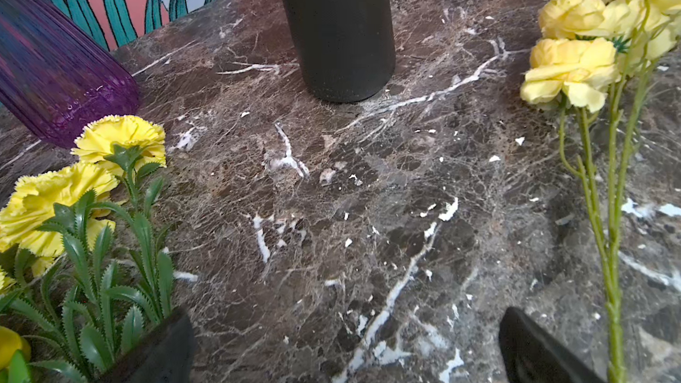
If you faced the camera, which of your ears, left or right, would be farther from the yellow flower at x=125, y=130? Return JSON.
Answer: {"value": "left"}
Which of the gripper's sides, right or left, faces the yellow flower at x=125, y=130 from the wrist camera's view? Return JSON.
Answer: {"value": "left"}
